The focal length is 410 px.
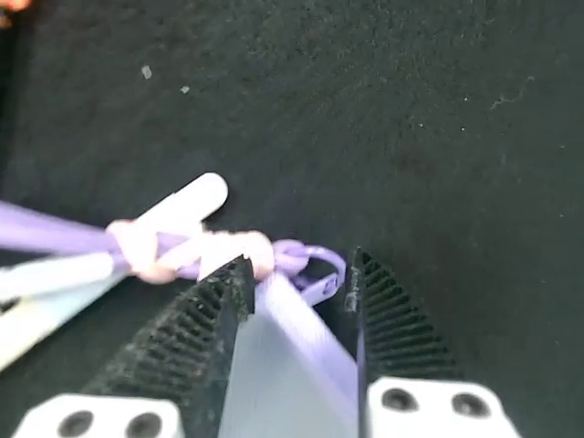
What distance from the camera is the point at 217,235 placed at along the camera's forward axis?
142 mm

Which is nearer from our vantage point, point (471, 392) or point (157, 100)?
point (471, 392)

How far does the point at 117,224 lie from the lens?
136 millimetres

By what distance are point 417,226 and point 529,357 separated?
0.072m

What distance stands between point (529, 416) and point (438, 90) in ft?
0.447

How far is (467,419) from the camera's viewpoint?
74 mm

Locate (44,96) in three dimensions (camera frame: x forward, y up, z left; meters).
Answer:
(0.135, 0.038, 0.078)

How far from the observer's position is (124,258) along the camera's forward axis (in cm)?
13.2

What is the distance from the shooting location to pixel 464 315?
162 millimetres

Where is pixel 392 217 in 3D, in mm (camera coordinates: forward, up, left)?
(156, -1, -40)

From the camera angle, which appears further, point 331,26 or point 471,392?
point 331,26

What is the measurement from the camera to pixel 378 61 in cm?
15.4

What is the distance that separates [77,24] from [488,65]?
15.0cm

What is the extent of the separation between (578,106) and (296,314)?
0.475ft

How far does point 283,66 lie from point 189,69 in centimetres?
3.3

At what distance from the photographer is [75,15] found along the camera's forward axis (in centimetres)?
13.4

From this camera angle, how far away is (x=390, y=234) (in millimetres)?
156

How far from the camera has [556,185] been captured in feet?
0.554

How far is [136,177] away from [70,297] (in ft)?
0.143

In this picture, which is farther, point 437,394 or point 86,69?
point 86,69

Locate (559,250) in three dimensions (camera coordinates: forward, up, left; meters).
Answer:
(0.170, -0.015, -0.112)
